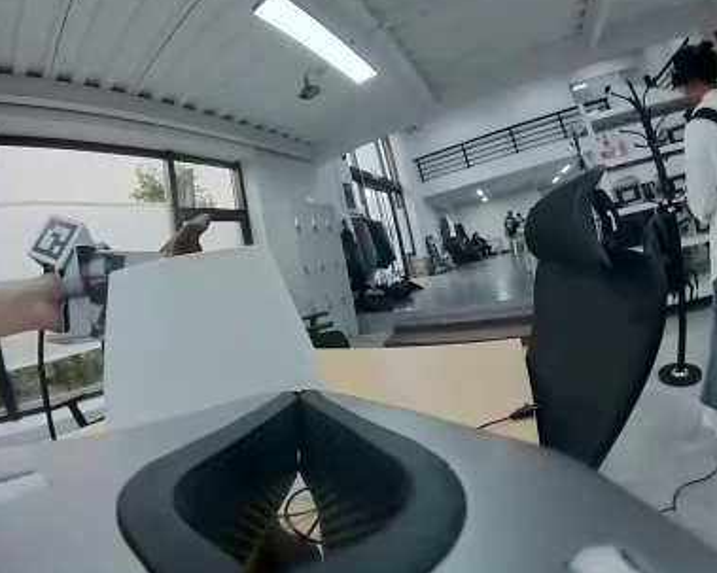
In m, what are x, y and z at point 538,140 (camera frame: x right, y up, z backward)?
(2.949, 2.196, -3.985)

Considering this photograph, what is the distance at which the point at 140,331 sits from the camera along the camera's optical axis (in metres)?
0.163

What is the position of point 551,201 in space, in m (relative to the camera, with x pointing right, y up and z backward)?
(0.376, 0.151, -0.502)

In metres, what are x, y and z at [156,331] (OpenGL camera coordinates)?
(-0.135, -0.034, -0.164)

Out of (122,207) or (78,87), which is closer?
(78,87)

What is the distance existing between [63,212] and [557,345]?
2.836m

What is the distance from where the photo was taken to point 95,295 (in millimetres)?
248

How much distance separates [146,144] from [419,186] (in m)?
4.272

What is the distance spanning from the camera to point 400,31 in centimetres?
182.0

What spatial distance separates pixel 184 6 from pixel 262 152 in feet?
6.408

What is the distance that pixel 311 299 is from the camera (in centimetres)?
280.7

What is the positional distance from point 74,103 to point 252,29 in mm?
1436

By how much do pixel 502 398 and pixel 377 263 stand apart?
3668 mm

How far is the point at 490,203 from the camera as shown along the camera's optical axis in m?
4.866

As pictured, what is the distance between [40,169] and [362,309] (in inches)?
149.94

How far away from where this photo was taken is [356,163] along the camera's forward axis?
4.592 metres

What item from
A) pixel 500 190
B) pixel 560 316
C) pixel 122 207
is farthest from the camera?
pixel 500 190

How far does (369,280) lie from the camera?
4078 mm

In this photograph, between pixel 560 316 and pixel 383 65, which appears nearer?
pixel 560 316

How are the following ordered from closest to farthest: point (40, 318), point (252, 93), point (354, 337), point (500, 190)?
point (40, 318) < point (252, 93) < point (354, 337) < point (500, 190)

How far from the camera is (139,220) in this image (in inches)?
78.33

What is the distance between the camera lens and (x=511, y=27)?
1.916 meters
